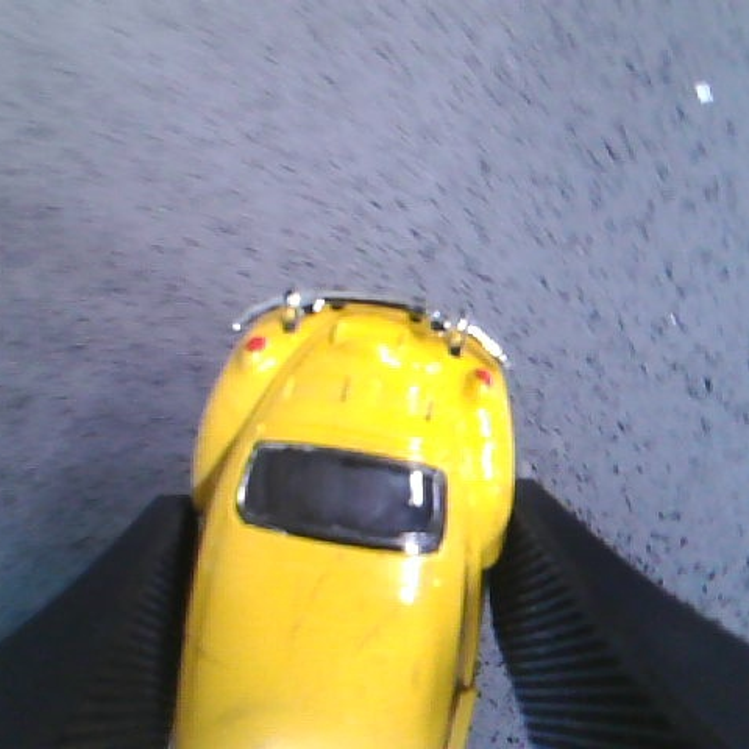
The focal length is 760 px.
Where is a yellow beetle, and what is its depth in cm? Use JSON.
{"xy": [354, 451], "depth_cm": 9.6}
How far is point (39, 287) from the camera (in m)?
0.277
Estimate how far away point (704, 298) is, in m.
0.233
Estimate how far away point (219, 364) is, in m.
0.262
